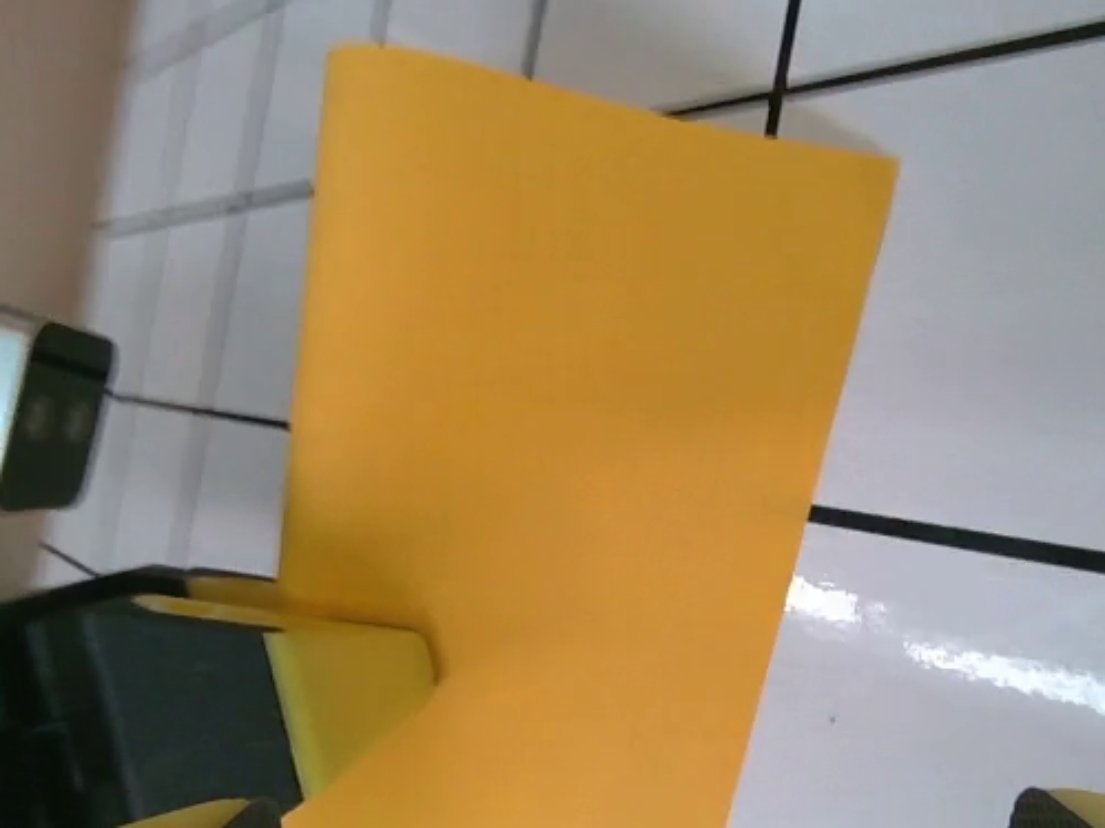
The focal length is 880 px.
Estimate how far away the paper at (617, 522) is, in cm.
20.4
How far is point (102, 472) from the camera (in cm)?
49.7
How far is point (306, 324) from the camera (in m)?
0.20
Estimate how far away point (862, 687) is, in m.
0.18
